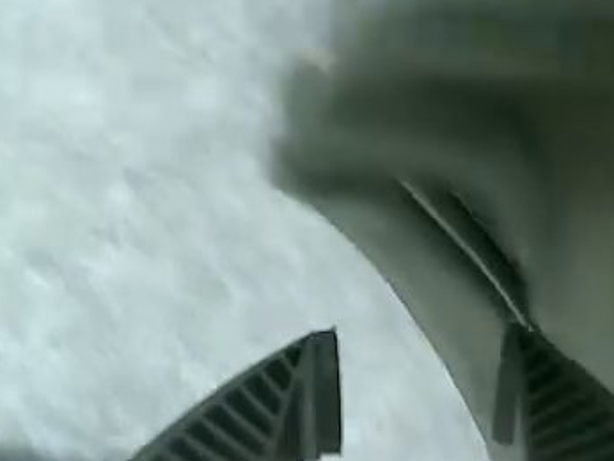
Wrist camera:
Comparing the surface at x=25, y=203 and the surface at x=556, y=273, the smaller distance from the camera belongs to the surface at x=556, y=273.
Relative to the camera, the surface at x=449, y=71 sits at a depth of 179 mm.
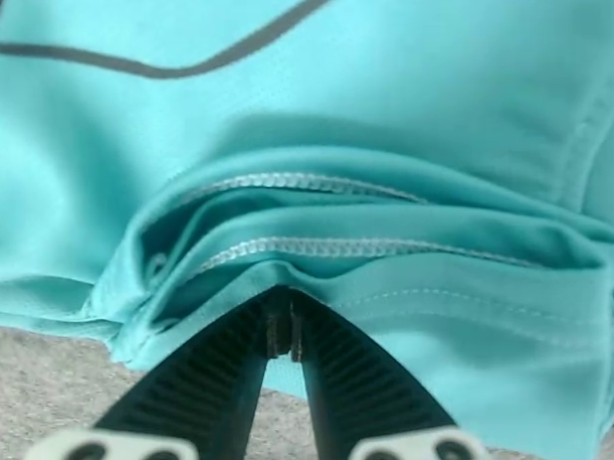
Comparing the surface at x=56, y=353 and the surface at x=80, y=302, the smaller distance from the camera belongs to the surface at x=80, y=302.
Relative to the camera, the surface at x=329, y=328 sits at a depth of 108 mm.
